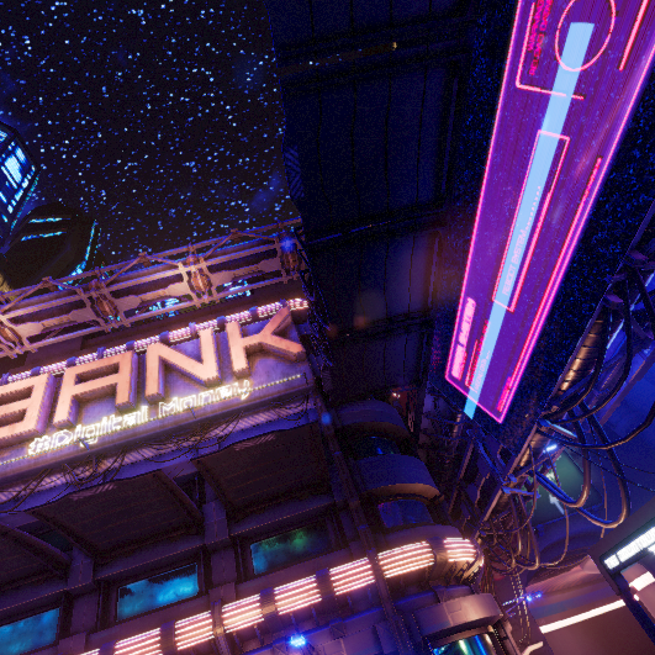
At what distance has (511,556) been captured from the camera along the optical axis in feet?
62.4

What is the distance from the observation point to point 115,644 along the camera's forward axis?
1139 centimetres

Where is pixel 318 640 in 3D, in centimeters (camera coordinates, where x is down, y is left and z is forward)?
(966, 28, 1172)

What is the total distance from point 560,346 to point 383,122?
7187mm

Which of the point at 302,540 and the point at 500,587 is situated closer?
the point at 302,540

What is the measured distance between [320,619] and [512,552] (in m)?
10.2

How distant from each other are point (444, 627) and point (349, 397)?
28.3 feet

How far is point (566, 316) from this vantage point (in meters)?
9.83

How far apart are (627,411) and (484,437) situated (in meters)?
27.9

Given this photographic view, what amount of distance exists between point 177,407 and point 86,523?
5615 millimetres

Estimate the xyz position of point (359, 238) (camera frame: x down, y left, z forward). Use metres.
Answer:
(-2.63, -0.94, 12.04)

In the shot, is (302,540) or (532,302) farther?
(302,540)

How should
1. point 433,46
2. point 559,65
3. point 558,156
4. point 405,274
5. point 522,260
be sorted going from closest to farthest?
point 559,65 < point 558,156 < point 433,46 < point 522,260 < point 405,274

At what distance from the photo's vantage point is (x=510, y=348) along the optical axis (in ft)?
39.0

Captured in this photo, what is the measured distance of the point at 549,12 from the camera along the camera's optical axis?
24.2 feet

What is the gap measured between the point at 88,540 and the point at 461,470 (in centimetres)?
1627

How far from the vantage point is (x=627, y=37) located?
6672 millimetres

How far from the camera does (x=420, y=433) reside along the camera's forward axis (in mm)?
20332

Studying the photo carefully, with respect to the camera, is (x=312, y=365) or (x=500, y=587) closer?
(x=312, y=365)

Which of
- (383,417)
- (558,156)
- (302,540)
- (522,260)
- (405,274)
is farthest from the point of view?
(383,417)

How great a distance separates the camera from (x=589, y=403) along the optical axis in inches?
506

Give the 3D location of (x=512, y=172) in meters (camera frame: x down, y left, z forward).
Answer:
(-3.49, -4.17, 9.31)

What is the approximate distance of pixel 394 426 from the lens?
18.3 metres
